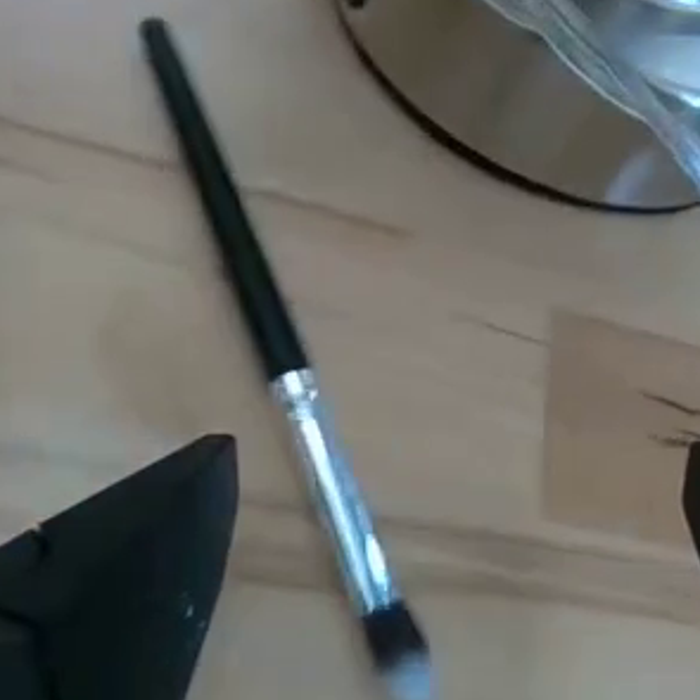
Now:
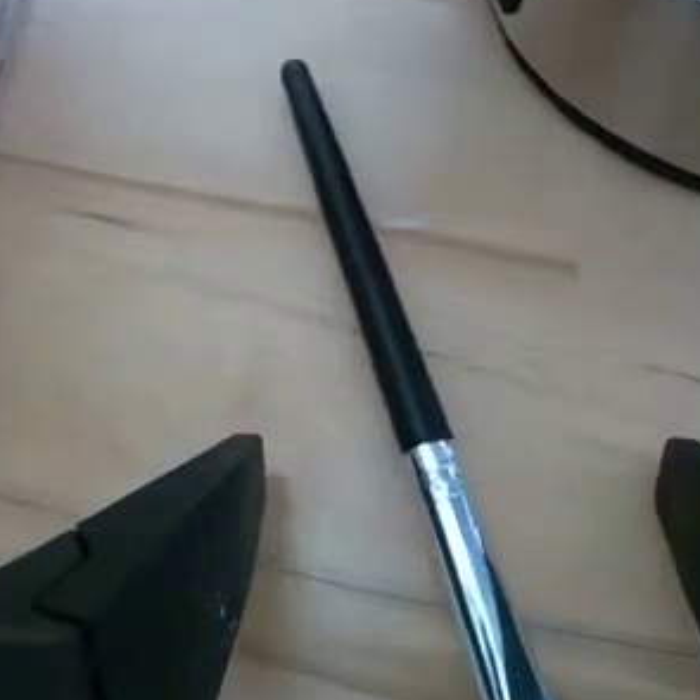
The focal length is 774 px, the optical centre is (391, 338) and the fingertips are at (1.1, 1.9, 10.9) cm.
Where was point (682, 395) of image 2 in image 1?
[486, 339]
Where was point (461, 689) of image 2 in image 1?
[321, 574]
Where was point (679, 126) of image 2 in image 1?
[489, 124]
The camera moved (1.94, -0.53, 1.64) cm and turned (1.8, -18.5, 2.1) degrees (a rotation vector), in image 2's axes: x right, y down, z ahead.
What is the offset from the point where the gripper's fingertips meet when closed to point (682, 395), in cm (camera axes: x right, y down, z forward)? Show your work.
In image 1: (486, 339)
Lens distortion: small
Corrected for the turn = (486, 339) rotated by (-1.8, 18.5, -2.1) degrees = (761, 356)
Disparity in x = 761 - 682 = 79 px
Pixels from centre = 761 - 391 = 370 px
Depth = (focal length · move right - pixels from centre · move ahead) / disparity = (774 · 1.94 - 370 · 1.64) / 79 = (1501.56 - 606.8) / 79 = 894.76 / 79 = 11.3 cm
Right of the camera = (x - centre x) · depth / focal length = (682 - 391) · 11.3 / 774 = 4.2 cm
Down from the camera = (y - centre y) · depth / focal length = (395 - 338) · 11.3 / 774 = 0.8 cm
From the fingertips = (right, down, depth) - fingertips = (4.2, 0.8, 11.3) - (1.1, 1.9, 10.9) = (3.1, -1.1, 0.4) cm
Between the fingers? maybe
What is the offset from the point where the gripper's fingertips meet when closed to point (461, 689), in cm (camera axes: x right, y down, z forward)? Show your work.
In image 1: (321, 574)
Lens distortion: small
Corrected for the turn = (321, 574) rotated by (-1.8, 18.5, -2.1) degrees = (585, 605)
Disparity in x = 585 - 461 = 124 px
Pixels from centre = 585 - 391 = 194 px
Depth = (focal length · move right - pixels from centre · move ahead) / disparity = (774 · 1.94 - 194 · 1.64) / 124 = (1501.56 - 318.16) / 124 = 1183.4 / 124 = 9.5 cm
Right of the camera = (x - centre x) · depth / focal length = (461 - 391) · 9.5 / 774 = 0.9 cm
Down from the camera = (y - centre y) · depth / focal length = (689 - 338) · 9.5 / 774 = 4.3 cm
From the fingertips = (right, down, depth) - fingertips = (0.9, 4.3, 9.5) - (1.1, 1.9, 10.9) = (-0.2, 2.4, -1.4) cm
Between the fingers? no
